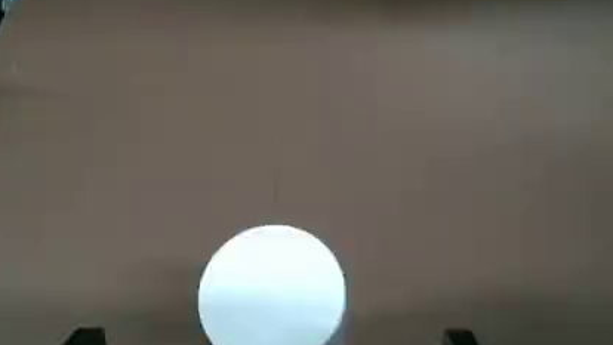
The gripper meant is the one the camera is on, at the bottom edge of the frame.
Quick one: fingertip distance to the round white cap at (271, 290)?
0.073 m
